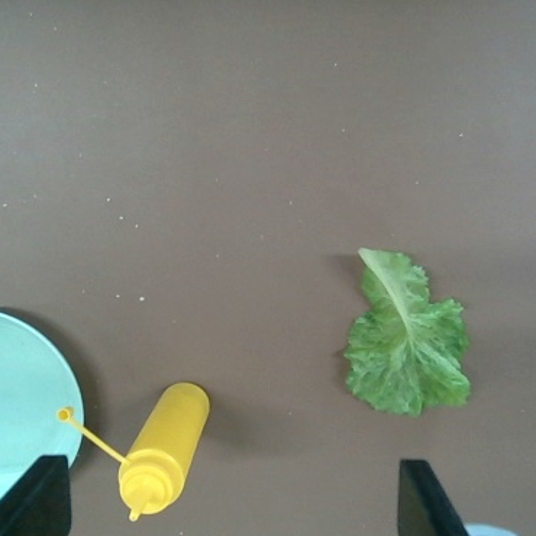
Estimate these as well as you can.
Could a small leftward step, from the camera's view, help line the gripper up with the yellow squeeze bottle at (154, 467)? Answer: Yes
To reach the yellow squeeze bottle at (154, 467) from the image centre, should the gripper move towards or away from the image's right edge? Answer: Away from
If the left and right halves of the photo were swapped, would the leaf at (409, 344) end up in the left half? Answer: Yes
